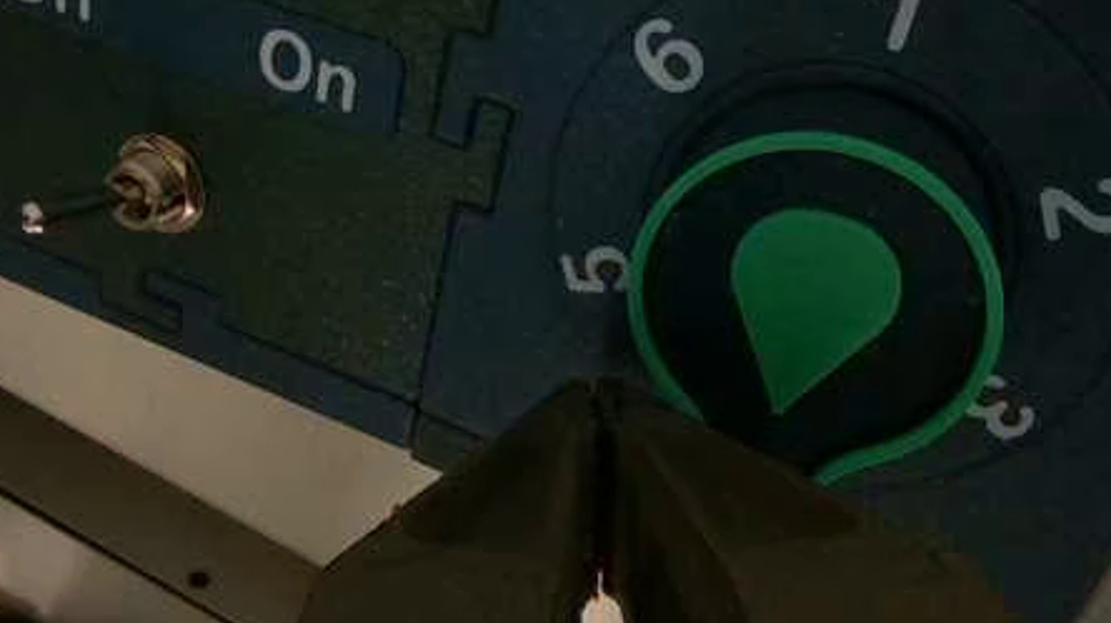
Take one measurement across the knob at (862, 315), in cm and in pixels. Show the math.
Actual span ≈ 4.0 cm
Endpoints: (652, 210), (988, 378)
Span in pixels = √((988 - 652)² + (378 - 210)²) = 376 px
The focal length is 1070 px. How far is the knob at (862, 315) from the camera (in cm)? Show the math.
Distance = focal length · actual span / span in pixels = 1070 · 4.0 / 376 = 11.4 cm
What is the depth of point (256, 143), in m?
0.161
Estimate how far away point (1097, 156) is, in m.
0.121
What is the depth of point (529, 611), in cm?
7.8
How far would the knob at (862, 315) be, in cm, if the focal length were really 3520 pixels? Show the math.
Distance = focal length · actual span / span in pixels = 3520 · 4.0 / 376 = 37.4 cm
